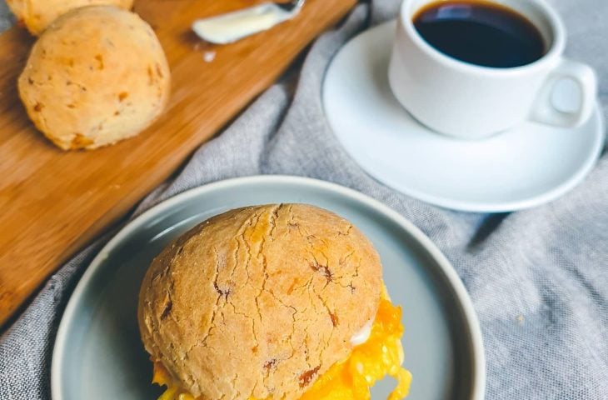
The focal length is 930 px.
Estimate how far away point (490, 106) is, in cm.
47.4
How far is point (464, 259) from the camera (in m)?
0.47
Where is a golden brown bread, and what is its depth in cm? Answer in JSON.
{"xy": [95, 77], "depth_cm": 46.1}
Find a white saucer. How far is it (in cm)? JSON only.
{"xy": [446, 157], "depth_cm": 49.4}
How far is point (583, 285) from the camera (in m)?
0.47
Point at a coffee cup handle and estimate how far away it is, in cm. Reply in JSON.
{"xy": [584, 87], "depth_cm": 47.4}
